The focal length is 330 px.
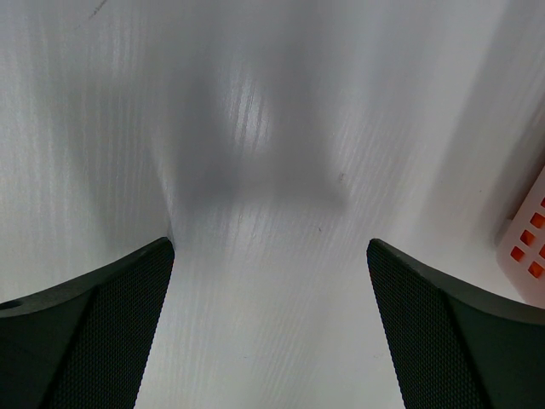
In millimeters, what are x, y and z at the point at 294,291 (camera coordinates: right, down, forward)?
(11, 48, 182)

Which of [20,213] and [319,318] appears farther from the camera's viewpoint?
[319,318]

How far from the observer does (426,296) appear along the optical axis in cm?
9.2

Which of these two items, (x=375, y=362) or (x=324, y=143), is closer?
(x=324, y=143)

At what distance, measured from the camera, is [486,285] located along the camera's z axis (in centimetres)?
21.9

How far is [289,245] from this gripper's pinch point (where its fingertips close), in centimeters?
2.1

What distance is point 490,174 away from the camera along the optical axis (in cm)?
17.6

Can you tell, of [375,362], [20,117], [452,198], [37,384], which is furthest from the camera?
[375,362]

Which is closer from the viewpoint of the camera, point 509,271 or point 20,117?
point 20,117

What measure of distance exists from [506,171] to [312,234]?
111 millimetres

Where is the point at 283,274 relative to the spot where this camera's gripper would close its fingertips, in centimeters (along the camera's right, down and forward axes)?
(0.8, 1.9, 2.5)

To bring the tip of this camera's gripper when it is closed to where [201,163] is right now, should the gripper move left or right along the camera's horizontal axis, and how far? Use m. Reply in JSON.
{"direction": "left", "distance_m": 0.027}

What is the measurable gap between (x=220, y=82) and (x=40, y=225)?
9.2 centimetres

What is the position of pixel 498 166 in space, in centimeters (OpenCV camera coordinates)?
(11.9, -2.0, 17.4)

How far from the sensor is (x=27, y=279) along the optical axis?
143mm

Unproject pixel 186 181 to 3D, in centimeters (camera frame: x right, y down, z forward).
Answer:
(-3.7, -0.9, 13.9)

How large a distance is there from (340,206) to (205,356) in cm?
11.5

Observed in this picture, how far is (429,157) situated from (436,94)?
0.099 feet

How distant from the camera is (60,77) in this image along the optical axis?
0.365ft

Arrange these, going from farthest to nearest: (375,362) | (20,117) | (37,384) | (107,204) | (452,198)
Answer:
(375,362), (452,198), (107,204), (20,117), (37,384)

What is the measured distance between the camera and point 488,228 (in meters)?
0.20

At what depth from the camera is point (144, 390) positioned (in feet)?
0.63

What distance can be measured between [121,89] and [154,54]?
0.02 m

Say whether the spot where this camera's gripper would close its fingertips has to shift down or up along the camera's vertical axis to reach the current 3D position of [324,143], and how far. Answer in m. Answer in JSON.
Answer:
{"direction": "up", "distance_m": 0.044}

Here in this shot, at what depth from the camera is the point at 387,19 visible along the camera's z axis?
12.7 cm

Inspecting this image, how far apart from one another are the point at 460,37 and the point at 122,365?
0.574 feet

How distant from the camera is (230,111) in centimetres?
13.0
